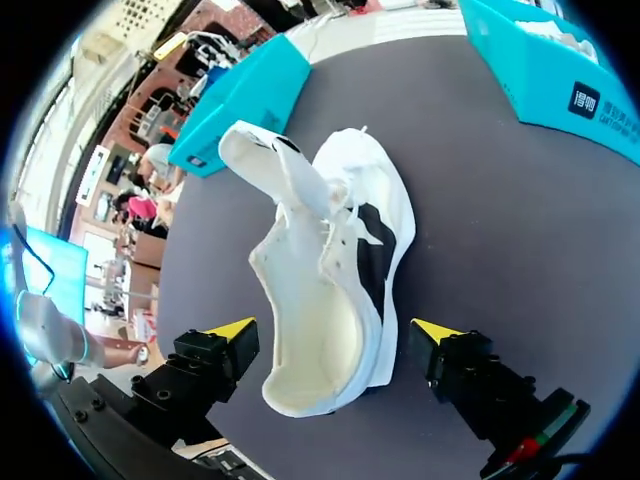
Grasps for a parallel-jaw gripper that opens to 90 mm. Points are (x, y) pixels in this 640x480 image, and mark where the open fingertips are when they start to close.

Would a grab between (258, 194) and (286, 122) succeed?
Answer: Yes

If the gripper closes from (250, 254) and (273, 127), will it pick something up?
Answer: Yes

